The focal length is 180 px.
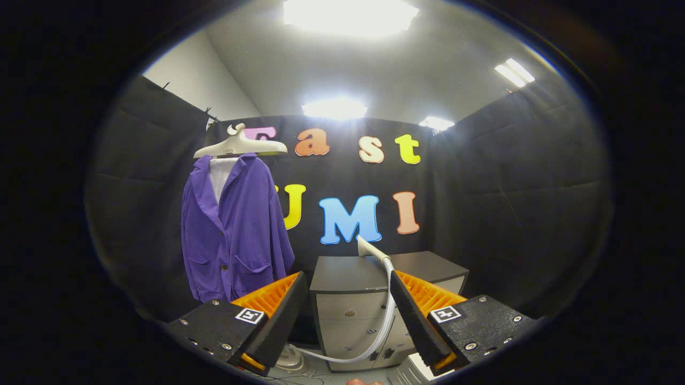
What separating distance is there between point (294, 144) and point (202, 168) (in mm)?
728

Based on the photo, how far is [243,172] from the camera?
0.454 metres

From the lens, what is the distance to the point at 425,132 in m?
1.262

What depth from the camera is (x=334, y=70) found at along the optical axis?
1.804 metres

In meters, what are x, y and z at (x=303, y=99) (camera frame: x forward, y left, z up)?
(2.498, 0.771, 1.993)

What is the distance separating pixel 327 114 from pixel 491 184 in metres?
1.230

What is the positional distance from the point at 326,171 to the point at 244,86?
253.4cm

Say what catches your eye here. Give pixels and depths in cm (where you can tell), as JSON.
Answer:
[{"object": "grey cabinet", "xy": [348, 300], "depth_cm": 41.1}, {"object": "purple jacket", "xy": [235, 230], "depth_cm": 41.6}, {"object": "floor", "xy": [322, 369]}, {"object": "pale hanger", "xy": [240, 145]}]

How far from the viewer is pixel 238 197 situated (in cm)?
44.4

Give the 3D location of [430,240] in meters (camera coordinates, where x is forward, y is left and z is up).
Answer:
(1.050, -0.548, -0.317)

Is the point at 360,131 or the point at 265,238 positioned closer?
the point at 265,238

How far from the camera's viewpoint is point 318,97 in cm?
246.5

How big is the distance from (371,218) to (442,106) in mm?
3008

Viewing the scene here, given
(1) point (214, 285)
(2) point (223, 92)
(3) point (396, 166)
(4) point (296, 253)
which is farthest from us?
(2) point (223, 92)

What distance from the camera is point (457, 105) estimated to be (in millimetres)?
2291

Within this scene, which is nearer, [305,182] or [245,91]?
[305,182]

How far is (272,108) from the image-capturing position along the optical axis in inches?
104.22

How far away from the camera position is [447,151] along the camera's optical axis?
1.080 m
